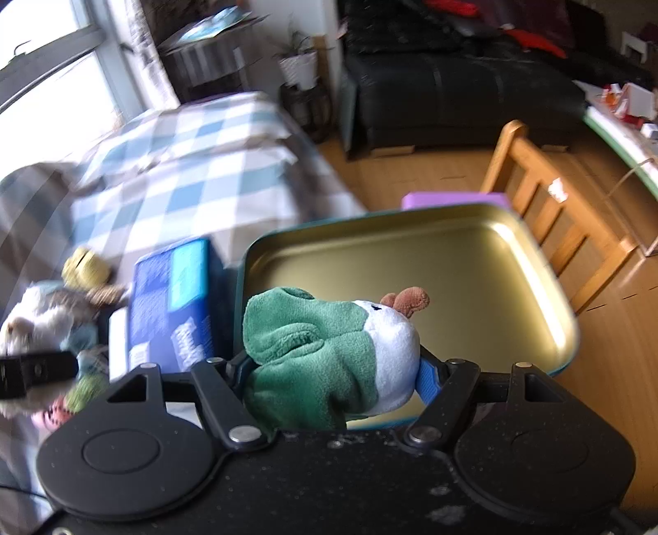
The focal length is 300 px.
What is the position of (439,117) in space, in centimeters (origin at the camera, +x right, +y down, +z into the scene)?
(33.8, -50.5, 88.3)

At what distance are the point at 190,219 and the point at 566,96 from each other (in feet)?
4.236

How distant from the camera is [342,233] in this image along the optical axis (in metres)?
0.317

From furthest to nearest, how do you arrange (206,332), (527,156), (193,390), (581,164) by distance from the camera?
(581,164) → (527,156) → (206,332) → (193,390)

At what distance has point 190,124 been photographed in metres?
0.576

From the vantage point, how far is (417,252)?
0.309 m

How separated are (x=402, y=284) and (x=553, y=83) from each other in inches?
44.94

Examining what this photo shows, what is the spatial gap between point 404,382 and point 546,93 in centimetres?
121.8

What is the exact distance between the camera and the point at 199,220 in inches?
15.03

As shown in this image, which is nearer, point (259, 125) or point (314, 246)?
point (314, 246)

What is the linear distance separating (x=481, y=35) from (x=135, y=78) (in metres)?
1.511

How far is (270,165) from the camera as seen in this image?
1.434ft

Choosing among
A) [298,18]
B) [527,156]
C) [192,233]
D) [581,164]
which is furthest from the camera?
[581,164]

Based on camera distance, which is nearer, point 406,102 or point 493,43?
point 406,102

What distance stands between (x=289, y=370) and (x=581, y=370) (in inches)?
30.28

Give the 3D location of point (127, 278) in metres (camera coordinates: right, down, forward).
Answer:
(-0.277, 0.010, 0.339)

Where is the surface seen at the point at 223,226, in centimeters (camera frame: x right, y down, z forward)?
(-14.4, -5.6, 36.8)

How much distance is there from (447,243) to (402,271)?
0.203 ft

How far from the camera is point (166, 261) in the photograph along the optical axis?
26.8 centimetres

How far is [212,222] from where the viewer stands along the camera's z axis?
0.376 m

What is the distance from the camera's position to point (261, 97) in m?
0.645

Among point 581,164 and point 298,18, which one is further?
point 581,164

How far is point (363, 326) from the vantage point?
0.339 ft
